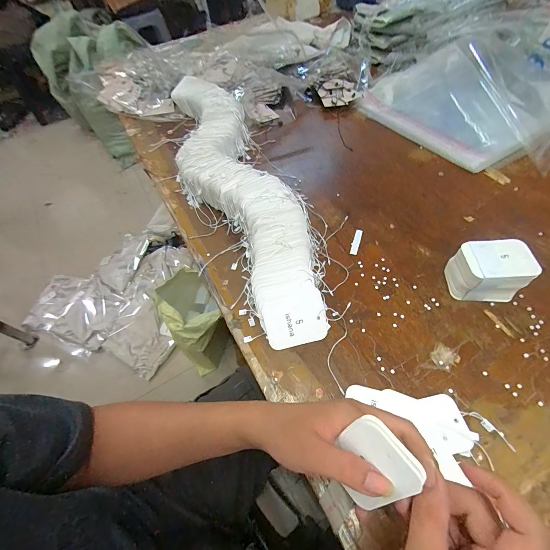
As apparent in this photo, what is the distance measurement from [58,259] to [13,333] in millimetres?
949

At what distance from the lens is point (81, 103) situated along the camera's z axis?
1.55 m

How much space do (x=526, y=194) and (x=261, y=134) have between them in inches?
18.45

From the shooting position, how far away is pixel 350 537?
0.24 meters

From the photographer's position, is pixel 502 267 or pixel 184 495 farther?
pixel 184 495

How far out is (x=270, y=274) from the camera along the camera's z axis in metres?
0.34

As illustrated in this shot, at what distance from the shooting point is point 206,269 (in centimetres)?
40.4

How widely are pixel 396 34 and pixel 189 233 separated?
2.164 feet

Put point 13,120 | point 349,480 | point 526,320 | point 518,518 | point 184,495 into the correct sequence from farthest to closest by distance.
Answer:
point 13,120, point 184,495, point 526,320, point 349,480, point 518,518

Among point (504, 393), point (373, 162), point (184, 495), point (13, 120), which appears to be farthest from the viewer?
point (13, 120)

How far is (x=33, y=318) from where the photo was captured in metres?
1.19

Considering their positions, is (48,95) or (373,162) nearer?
(373,162)

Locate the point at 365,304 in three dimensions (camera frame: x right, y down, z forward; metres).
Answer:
(0.113, 0.037, 0.355)

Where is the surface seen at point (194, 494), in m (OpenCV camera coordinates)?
(-0.108, 0.294, 0.379)

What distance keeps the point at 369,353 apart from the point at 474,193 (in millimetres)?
322

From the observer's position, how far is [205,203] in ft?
1.51

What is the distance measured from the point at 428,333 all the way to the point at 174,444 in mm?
301

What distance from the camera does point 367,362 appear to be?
1.037ft

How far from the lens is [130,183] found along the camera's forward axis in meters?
1.70

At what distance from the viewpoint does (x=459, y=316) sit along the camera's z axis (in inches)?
13.25

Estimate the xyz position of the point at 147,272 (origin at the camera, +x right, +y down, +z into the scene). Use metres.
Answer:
(-0.550, -0.011, 1.222)

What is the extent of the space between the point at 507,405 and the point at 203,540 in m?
0.39

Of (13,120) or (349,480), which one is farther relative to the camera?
(13,120)
